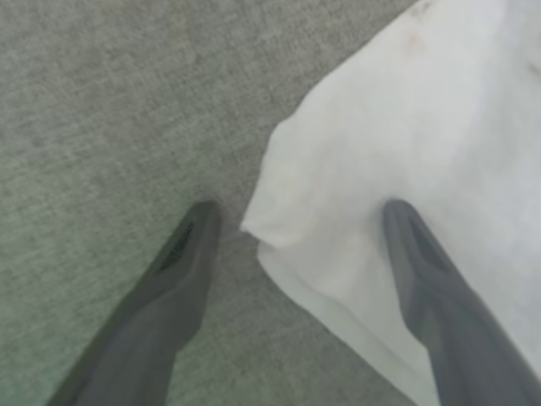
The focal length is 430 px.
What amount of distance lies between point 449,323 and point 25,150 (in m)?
0.087

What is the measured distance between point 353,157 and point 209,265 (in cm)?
3.9

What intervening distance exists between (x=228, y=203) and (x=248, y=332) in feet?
0.098

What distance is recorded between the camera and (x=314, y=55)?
9.1 cm

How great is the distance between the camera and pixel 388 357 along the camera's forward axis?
102 millimetres

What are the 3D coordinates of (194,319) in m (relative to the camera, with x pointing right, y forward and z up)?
(-0.015, 0.085, -0.023)

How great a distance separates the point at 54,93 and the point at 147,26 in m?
0.023

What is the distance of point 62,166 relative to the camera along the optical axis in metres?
0.090

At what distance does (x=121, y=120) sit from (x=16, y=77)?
0.070 ft

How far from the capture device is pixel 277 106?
9.2 cm

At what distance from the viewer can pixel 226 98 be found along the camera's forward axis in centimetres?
9.1

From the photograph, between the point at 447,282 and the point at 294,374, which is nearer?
the point at 447,282

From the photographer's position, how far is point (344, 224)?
0.097 metres

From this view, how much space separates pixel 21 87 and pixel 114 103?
18 mm

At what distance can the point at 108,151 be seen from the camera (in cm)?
9.0

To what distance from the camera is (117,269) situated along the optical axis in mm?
93

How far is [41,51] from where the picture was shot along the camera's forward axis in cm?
8.7

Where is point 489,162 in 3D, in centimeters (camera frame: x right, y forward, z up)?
(5.5, 10.1, 1.0)

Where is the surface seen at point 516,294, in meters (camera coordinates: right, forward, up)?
(0.064, 0.106, -0.024)

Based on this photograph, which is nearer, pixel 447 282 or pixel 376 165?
pixel 447 282
